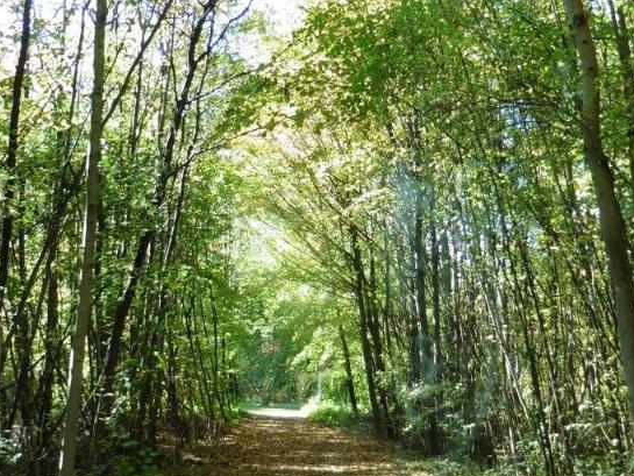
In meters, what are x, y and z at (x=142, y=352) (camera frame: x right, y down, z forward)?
(-2.70, 1.80, 12.12)

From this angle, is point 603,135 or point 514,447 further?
point 514,447

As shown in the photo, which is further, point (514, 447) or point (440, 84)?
point (514, 447)

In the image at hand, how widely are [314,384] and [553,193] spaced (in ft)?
106

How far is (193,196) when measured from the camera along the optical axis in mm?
14250

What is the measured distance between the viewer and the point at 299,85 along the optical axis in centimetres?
1291

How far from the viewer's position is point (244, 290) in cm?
2164

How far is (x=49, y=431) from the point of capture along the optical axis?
1110 cm

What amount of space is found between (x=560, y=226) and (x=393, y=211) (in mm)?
7930

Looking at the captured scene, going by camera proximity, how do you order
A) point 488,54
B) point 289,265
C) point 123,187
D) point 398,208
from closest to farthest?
point 488,54 < point 123,187 < point 398,208 < point 289,265

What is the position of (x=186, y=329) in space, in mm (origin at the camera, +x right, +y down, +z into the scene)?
(-2746, 1982, 16516)

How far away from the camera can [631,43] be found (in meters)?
8.08

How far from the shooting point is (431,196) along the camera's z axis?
14.3 metres

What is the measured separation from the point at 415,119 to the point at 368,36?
3186mm

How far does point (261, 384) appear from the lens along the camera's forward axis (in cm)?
5104

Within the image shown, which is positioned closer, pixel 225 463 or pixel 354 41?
pixel 354 41

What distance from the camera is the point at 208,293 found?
52.2ft

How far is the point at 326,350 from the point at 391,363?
360 inches

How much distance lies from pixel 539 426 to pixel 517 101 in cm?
587

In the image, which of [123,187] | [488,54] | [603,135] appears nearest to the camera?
[603,135]

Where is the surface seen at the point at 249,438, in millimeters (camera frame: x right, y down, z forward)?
(-2027, 6087, 23126)

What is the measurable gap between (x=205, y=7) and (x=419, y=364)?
960cm

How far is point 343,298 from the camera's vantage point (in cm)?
2448
